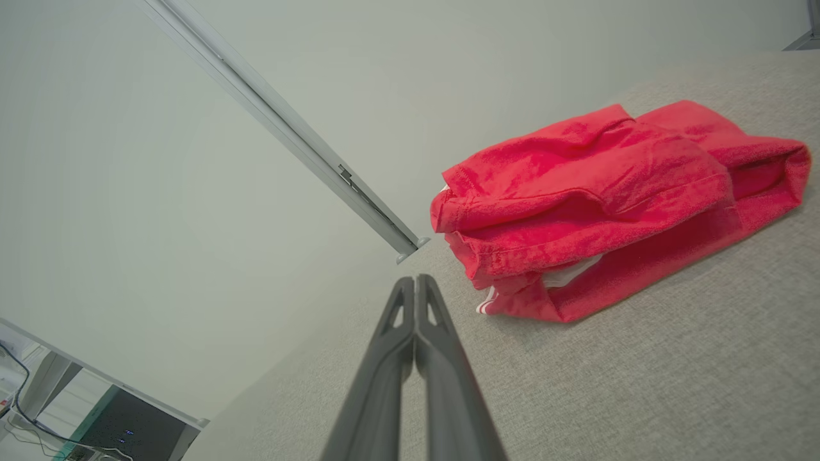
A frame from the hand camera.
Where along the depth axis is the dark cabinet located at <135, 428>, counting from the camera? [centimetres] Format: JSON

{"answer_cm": 164.4}

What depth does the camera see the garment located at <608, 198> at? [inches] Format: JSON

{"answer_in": 6.7}

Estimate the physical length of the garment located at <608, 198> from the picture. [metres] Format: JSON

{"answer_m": 0.181}

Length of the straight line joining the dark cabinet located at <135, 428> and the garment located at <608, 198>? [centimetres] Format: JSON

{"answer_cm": 237.3}

